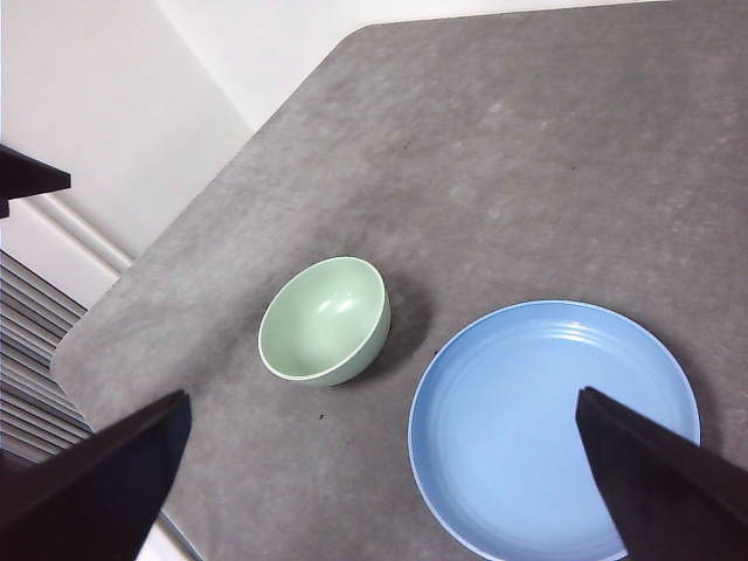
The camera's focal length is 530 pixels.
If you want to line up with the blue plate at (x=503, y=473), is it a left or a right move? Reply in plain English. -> Horizontally, the blue plate at (x=503, y=473) is offset from the gripper to the right.
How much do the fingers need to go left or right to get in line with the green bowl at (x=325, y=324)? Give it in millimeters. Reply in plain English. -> The left/right displacement of the green bowl at (x=325, y=324) relative to the tool tip is 61 millimeters to the left.
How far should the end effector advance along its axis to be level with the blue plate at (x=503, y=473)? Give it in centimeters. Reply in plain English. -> To be level with the blue plate at (x=503, y=473), the gripper must still advance 20.0 centimeters.
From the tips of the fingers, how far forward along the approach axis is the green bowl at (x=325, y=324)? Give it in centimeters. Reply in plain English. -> Looking down the gripper's axis, the fingertips are behind the green bowl at (x=325, y=324) by 39.3 centimeters.
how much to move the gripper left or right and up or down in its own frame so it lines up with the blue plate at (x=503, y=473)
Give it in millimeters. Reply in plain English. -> To line the gripper up with the blue plate at (x=503, y=473) in its own frame, it should move 86 millimeters to the right and 197 millimeters down.
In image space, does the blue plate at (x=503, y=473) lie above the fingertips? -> No.
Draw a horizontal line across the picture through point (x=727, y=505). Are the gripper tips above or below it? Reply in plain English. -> The gripper tips appear above point (x=727, y=505) in the picture.
